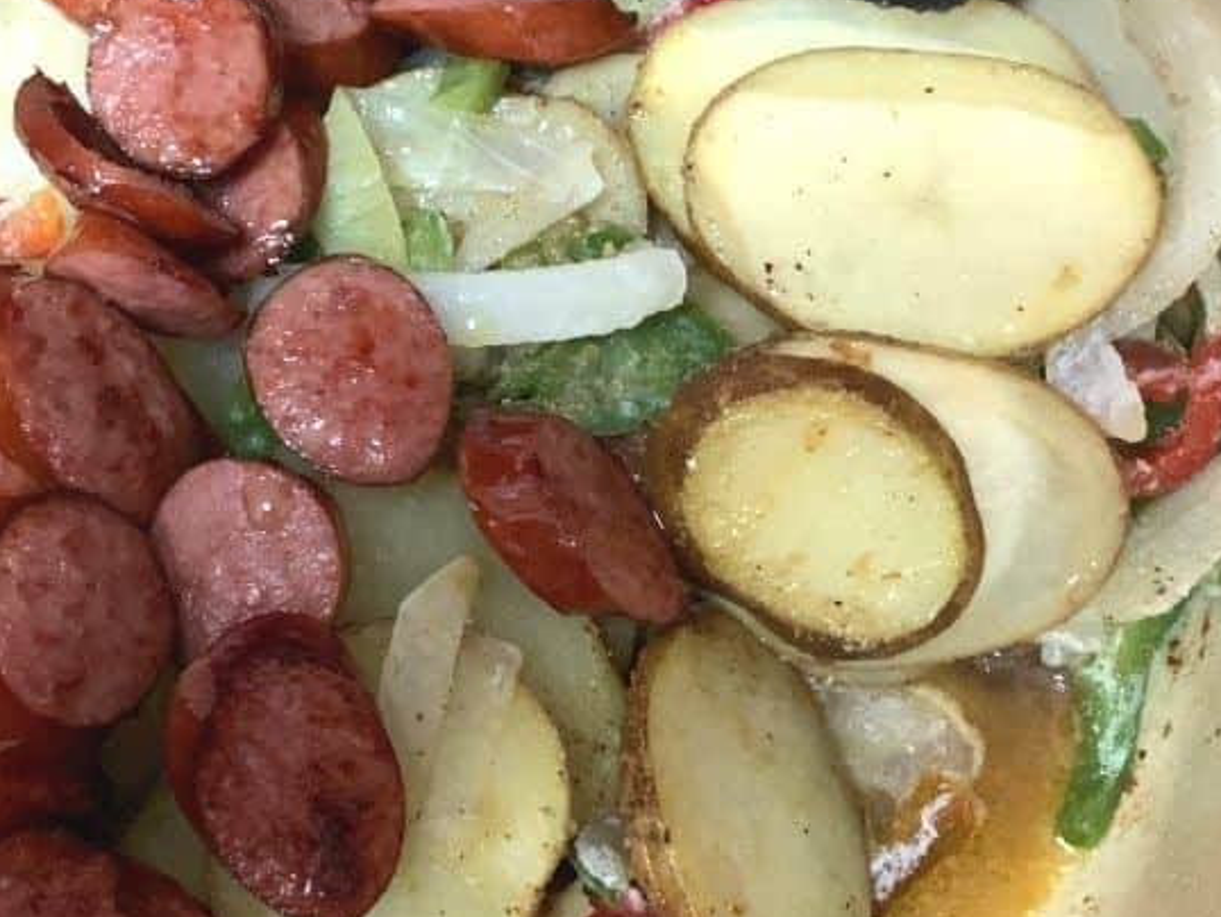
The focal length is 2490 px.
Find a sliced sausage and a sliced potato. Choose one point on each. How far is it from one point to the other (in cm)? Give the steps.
Sliced sausage: at (300, 788), depth ~ 34.7 cm
Sliced potato: at (920, 198), depth ~ 38.6 cm
Difference in the image plane ~ 12.9 cm
Depth difference = 38.6 - 34.7 = 3.9 cm
Straight-line distance = sqrt(difference in the image plane**2 + depth difference**2) = sqrt(12.9**2 + 3.9**2) = 13.5 cm
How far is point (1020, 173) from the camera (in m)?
0.384
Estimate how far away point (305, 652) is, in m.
0.358
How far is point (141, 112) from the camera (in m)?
0.398
